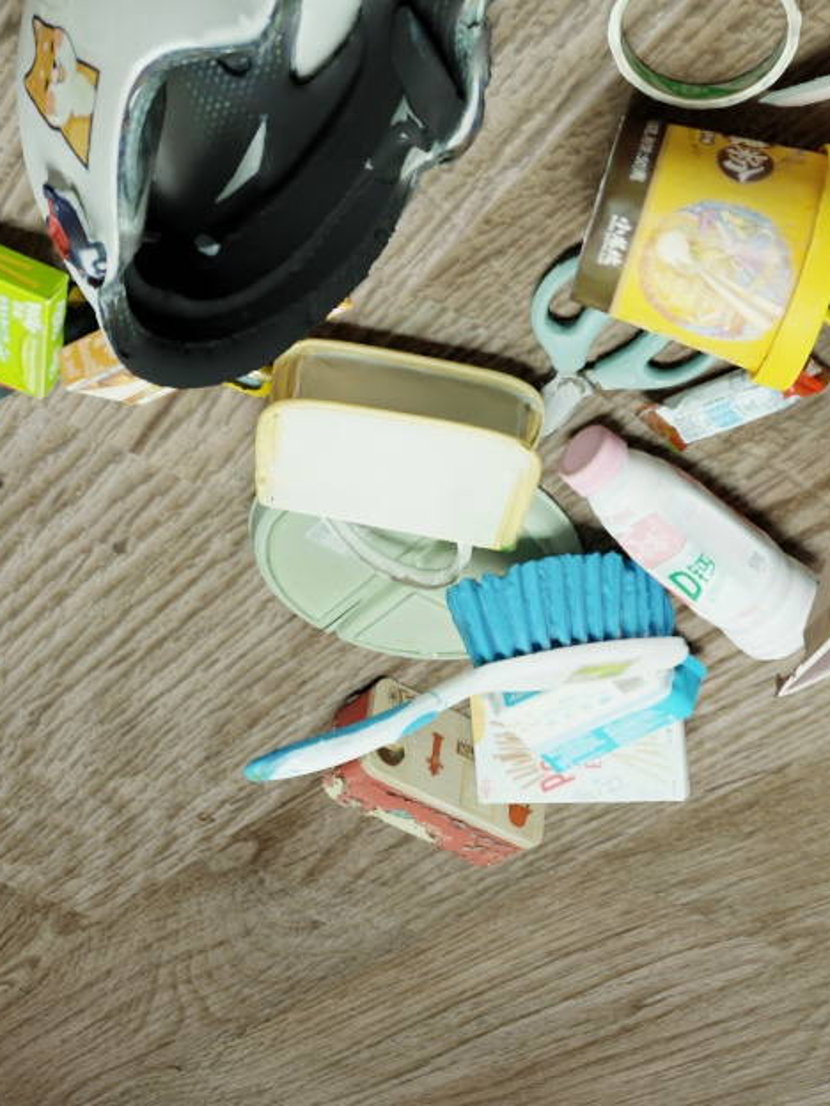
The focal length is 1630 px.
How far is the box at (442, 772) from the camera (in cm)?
126.7
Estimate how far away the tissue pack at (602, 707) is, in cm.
113.5
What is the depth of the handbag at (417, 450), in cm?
98.3
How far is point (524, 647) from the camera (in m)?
0.965
